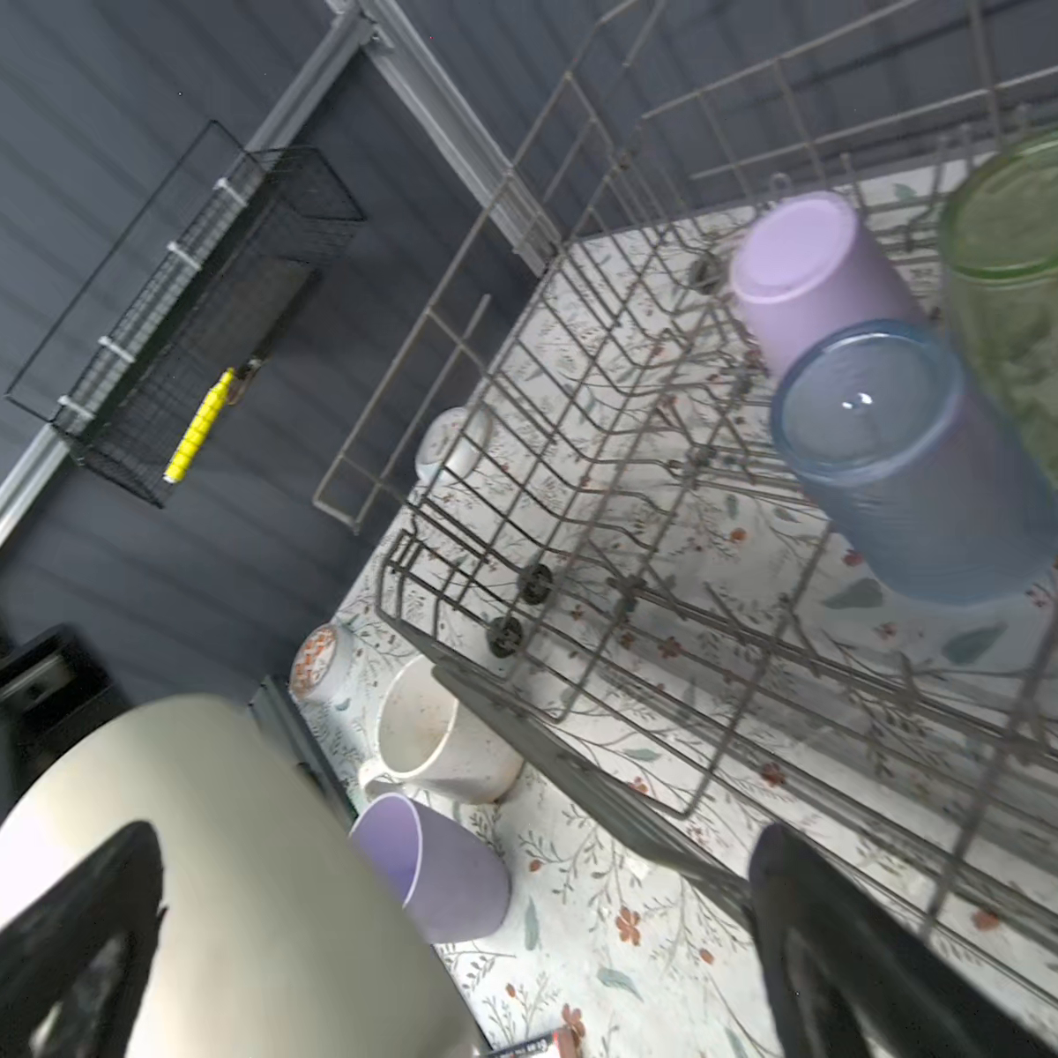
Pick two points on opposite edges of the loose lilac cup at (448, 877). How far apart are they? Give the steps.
Real size ≈ 11.3 cm
Edges: (388, 794), (490, 934)
Size in pixels = √((490 − 388)² + (934 − 794)²) = 173 px
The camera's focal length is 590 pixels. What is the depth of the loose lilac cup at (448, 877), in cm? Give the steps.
Distance = focal length × real size / size in pixels = 590 × 11.3 / 173 = 38.5 cm
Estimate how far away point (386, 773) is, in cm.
44.2
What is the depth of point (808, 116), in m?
0.555
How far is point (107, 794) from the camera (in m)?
0.137
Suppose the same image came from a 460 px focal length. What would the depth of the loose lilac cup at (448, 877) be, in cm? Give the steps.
Distance = focal length × real size / size in pixels = 460 × 11.3 / 173 = 30.0 cm
